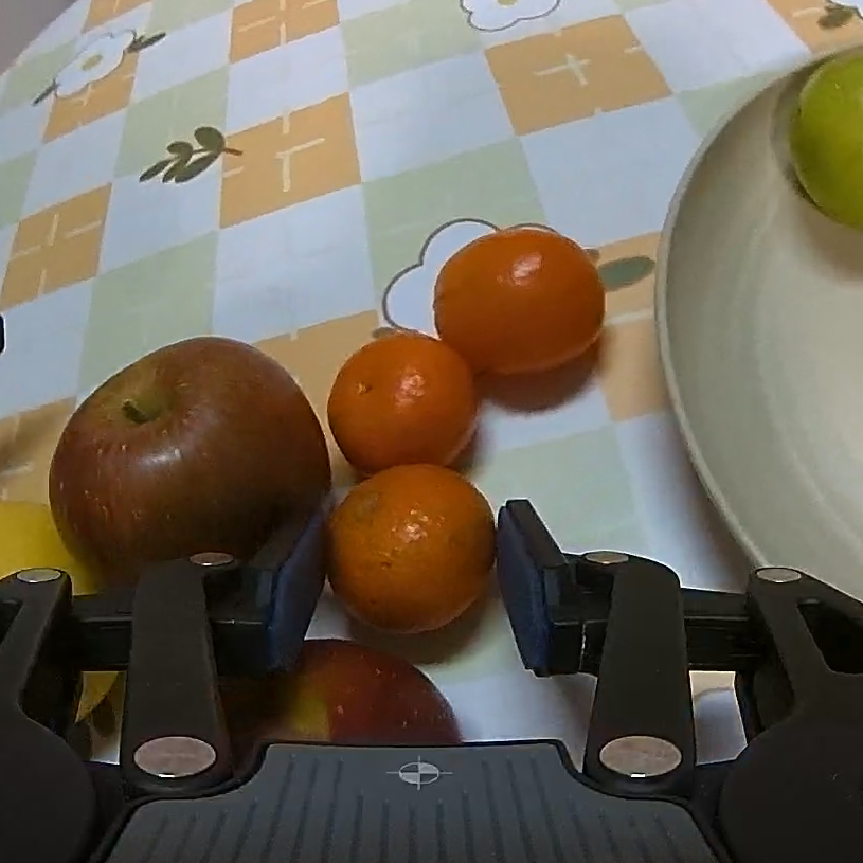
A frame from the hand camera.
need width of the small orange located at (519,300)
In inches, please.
1.7 in
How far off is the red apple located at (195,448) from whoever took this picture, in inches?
5.5 in
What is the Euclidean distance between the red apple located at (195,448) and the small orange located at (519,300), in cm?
8.4 cm
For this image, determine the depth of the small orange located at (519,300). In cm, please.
18.4 cm
